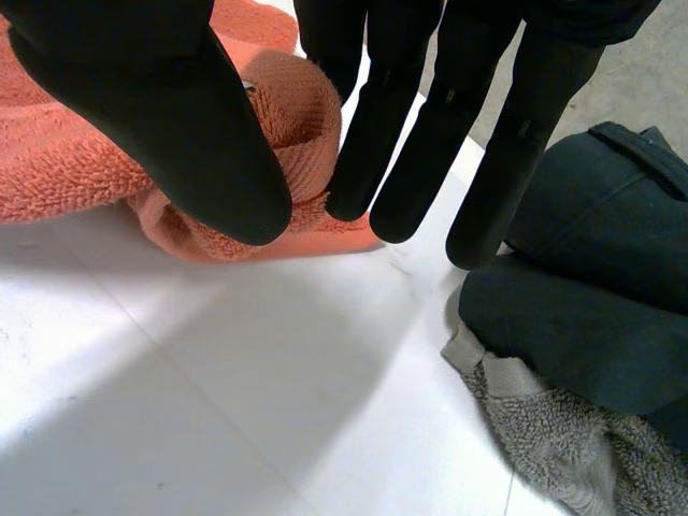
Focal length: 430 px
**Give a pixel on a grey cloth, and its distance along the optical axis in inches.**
[558, 452], 7.9 inches

